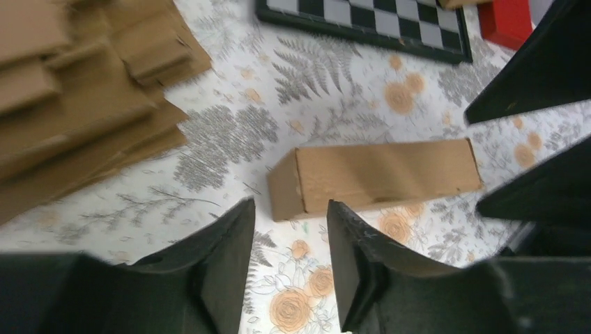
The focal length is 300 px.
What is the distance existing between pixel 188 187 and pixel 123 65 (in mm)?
128

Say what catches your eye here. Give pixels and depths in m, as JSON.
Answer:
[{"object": "paper box", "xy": [376, 177], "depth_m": 0.242}]

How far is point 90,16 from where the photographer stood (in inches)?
9.28

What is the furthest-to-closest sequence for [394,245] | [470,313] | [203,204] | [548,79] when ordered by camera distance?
1. [203,204]
2. [548,79]
3. [394,245]
4. [470,313]

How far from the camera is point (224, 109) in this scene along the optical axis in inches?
12.51

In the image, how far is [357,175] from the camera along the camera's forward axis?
0.238 metres

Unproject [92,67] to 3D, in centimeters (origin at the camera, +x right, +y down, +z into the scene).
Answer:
(-18.7, -9.4, 27.0)

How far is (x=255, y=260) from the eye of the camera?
28.8 centimetres

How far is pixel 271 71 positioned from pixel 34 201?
0.249 meters

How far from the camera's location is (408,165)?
25.5cm

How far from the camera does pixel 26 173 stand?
0.227 metres

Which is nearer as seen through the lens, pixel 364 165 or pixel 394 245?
pixel 394 245

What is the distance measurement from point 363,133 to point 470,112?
0.490 ft

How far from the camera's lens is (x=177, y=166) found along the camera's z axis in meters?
0.289

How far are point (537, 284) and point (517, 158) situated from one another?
503 mm

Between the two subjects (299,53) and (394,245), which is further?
(299,53)

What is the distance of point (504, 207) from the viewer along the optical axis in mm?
156

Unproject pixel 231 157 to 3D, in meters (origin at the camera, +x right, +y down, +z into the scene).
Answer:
(-0.067, -0.013, 0.307)
